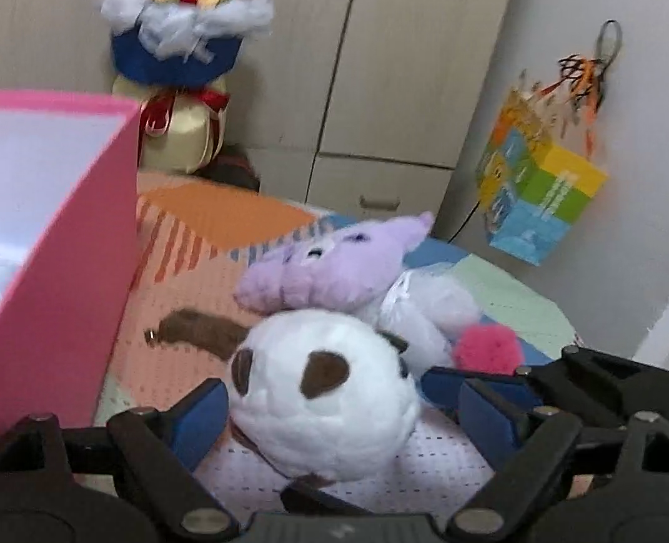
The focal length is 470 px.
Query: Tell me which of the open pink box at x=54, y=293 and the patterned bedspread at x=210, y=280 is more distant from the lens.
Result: The patterned bedspread
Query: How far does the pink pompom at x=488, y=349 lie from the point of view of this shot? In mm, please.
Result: Approx. 240 millimetres
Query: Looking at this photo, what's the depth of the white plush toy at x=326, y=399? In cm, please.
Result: Approx. 14.9 centimetres
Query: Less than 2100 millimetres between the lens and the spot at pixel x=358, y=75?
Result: Yep
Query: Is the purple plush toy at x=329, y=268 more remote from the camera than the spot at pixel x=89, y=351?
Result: Yep
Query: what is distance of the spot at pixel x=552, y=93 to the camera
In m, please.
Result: Approx. 0.707 metres
